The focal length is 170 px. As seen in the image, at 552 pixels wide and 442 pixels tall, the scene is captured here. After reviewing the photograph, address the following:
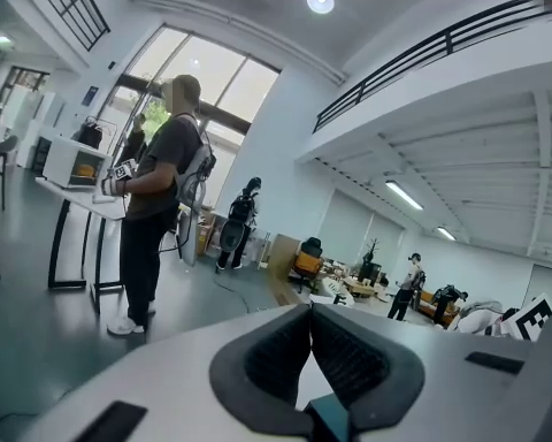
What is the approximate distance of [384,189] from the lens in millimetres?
3751

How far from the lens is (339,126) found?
2286 millimetres

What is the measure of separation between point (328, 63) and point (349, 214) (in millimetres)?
4119

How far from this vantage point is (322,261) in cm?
403.9

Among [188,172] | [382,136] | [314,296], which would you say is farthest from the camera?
[382,136]

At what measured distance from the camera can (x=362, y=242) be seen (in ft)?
15.715

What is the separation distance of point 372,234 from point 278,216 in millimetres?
3055

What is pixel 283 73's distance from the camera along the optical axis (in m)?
3.678

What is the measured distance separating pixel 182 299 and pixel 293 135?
151.82 inches

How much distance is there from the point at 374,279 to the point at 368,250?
0.910 metres

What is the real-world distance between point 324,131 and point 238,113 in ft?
7.444

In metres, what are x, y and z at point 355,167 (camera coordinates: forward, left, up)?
(3.497, -1.746, 1.206)

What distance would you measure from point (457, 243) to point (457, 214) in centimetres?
175.7

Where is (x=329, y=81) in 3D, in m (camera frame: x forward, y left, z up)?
(3.903, -1.334, 3.917)

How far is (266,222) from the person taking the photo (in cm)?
393.2

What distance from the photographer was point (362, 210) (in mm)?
4682

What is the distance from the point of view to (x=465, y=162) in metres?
1.455

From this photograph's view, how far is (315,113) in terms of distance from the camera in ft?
12.922

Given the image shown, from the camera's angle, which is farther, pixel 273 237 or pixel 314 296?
pixel 273 237

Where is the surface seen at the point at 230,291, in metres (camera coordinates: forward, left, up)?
(2.195, 0.604, -0.909)

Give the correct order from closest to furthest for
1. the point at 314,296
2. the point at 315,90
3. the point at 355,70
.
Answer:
the point at 314,296 < the point at 355,70 < the point at 315,90

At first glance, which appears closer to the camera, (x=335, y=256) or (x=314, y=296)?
(x=314, y=296)

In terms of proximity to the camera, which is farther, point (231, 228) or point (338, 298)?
point (231, 228)
